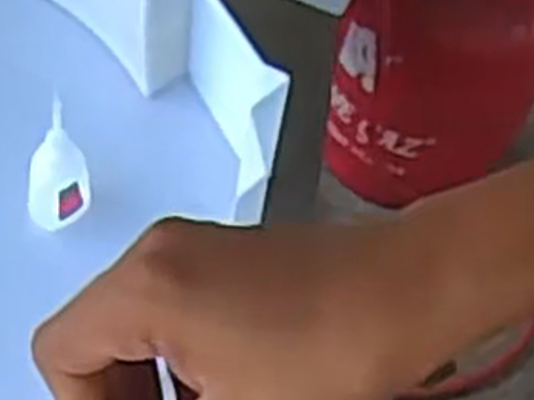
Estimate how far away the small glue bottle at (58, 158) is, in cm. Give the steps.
Edges: (58, 99), (57, 232)
Physical span ~ 8.6 cm
Apparent span = sqrt((58 - 57)**2 + (232 - 99)**2) = 133 px
Focal length ~ 1180 px
Distance from the camera = focal length * physical span / apparent span = 1180 * 8.6 / 133 = 76.3 cm
